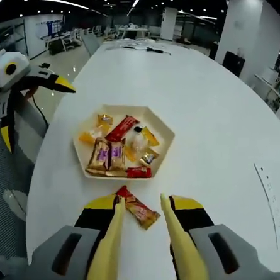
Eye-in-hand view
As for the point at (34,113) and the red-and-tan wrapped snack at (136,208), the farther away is the point at (34,113).
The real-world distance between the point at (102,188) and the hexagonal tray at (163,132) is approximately 17.7cm.
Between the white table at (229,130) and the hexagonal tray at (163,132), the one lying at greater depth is the white table.
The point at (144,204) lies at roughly 20.3cm from the camera.
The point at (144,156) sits 26.2cm from the camera.
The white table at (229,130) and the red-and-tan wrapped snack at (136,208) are 36.4cm apart.
